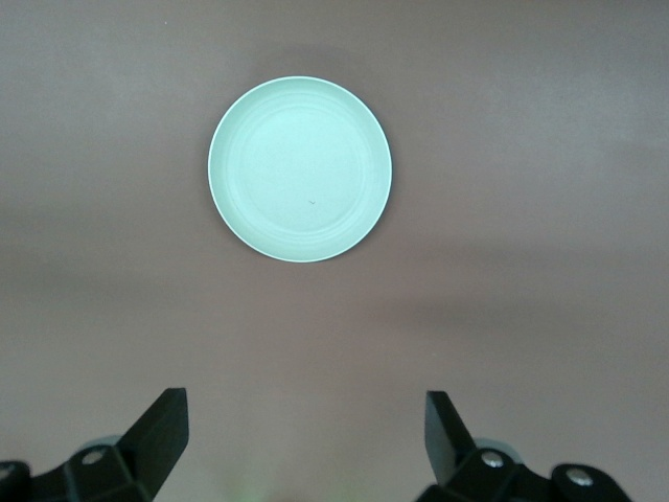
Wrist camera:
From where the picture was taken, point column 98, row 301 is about 56 cm away.
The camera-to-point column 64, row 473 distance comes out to 10 cm.
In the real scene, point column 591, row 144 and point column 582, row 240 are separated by 13 cm, point to point.
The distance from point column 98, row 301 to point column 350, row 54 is 47 cm.
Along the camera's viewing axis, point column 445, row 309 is 57 cm out.
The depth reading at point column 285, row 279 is 56 cm.
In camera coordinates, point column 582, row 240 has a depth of 55 cm.
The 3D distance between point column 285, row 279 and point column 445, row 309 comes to 23 cm.
